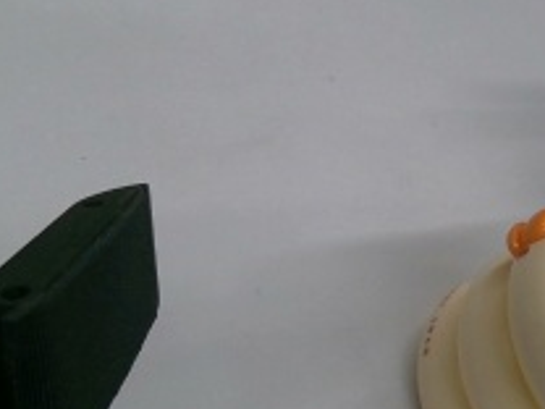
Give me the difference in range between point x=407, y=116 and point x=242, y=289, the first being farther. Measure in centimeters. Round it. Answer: about 8 centimeters
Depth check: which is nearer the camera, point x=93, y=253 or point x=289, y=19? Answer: point x=93, y=253
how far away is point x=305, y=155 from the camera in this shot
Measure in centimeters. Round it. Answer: about 28 centimeters
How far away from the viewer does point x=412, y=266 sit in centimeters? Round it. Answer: about 27 centimeters
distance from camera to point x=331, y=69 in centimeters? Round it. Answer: about 32 centimeters
